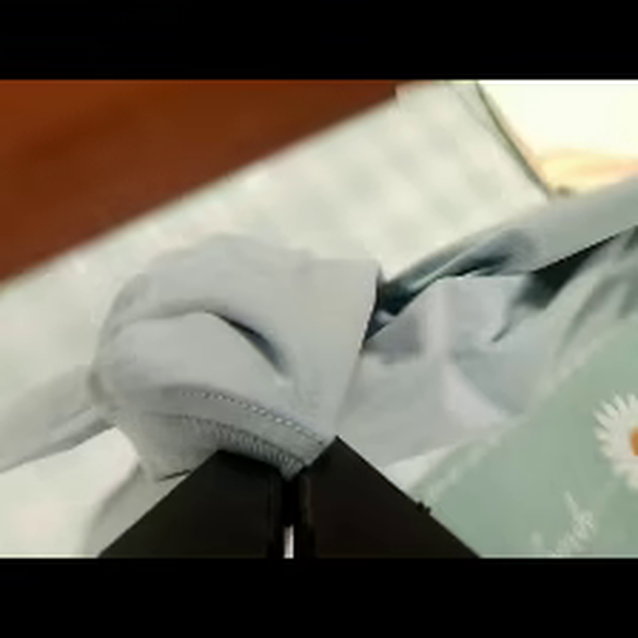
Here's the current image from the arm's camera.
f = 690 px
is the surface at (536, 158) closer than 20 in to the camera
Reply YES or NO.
NO
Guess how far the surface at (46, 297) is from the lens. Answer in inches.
24.4 in
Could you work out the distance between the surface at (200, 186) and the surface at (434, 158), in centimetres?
28.6 cm
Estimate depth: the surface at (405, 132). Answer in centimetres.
81.6 cm
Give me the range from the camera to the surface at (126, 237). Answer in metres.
0.664 m
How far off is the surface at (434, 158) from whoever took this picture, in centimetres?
81.4 cm
